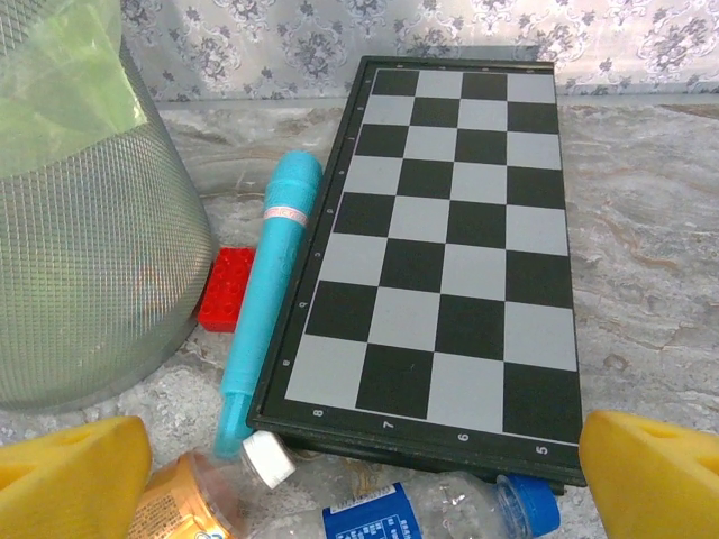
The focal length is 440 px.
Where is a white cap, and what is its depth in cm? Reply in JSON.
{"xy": [263, 448], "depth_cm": 23.5}
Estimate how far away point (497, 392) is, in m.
0.240
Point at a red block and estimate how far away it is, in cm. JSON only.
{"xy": [220, 305], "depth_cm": 31.3}
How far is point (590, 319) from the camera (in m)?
0.301
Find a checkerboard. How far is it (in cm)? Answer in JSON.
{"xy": [425, 350], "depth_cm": 25.7}
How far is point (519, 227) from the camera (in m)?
0.300
